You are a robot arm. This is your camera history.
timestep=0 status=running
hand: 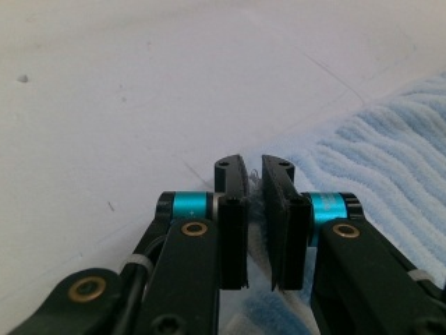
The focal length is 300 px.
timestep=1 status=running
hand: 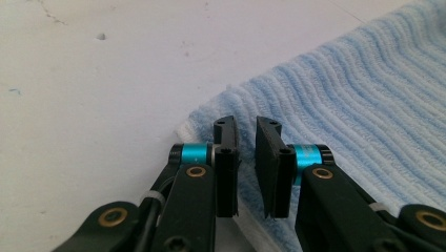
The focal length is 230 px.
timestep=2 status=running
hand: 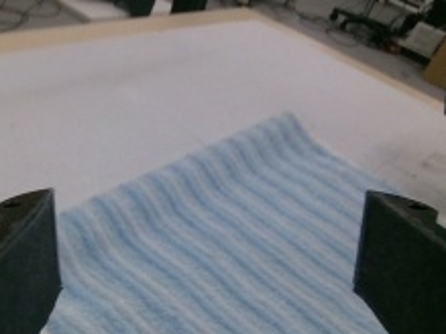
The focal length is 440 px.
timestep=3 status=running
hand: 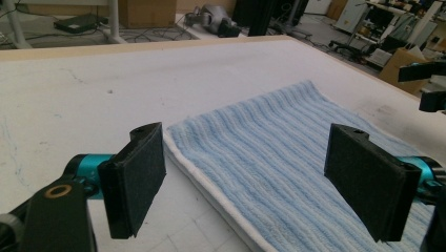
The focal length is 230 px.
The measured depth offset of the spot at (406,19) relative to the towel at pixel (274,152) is two thousand eight hundred thirty-six millimetres.
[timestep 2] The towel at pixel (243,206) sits two hundred seventy-six millimetres from the camera.
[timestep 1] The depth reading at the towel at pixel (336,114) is one hundred eighteen millimetres.
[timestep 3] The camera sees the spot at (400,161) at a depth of sixty-seven millimetres.
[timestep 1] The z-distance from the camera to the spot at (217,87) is one hundred thirty-eight millimetres.
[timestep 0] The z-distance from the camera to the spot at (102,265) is one hundred twenty-one millimetres.
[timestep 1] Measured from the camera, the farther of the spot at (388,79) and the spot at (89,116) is the spot at (388,79).
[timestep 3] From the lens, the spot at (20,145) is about one hundred seventy-one millimetres away.
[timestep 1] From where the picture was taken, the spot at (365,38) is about one hundred forty-seven millimetres away.
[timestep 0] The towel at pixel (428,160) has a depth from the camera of one hundred eighty millimetres.
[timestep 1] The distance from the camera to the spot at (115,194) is one hundred millimetres.
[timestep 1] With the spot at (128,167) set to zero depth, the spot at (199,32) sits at fifty-nine millimetres.
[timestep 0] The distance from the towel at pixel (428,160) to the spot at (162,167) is one hundred fifty-six millimetres.
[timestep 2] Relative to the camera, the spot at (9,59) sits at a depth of three hundred thirty-four millimetres.
